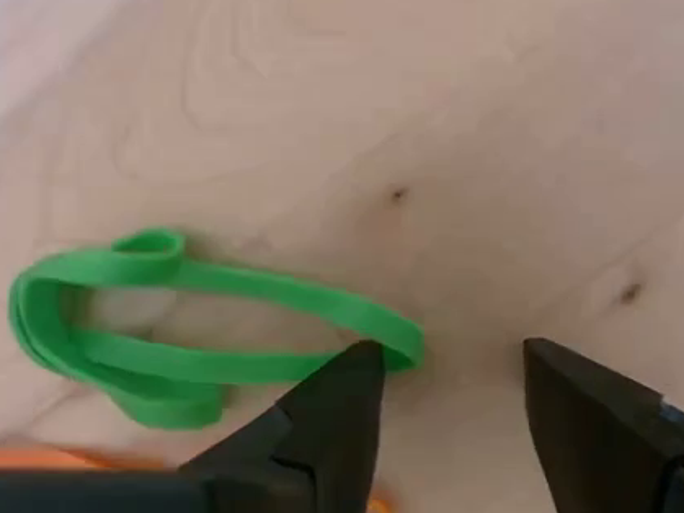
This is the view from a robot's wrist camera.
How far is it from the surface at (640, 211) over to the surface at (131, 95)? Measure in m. 0.103
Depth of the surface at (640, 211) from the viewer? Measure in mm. 99
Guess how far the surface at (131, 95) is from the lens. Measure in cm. 11.0
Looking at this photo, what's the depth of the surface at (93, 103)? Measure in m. 0.111
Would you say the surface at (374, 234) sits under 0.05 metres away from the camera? Nope
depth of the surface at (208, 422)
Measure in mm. 112
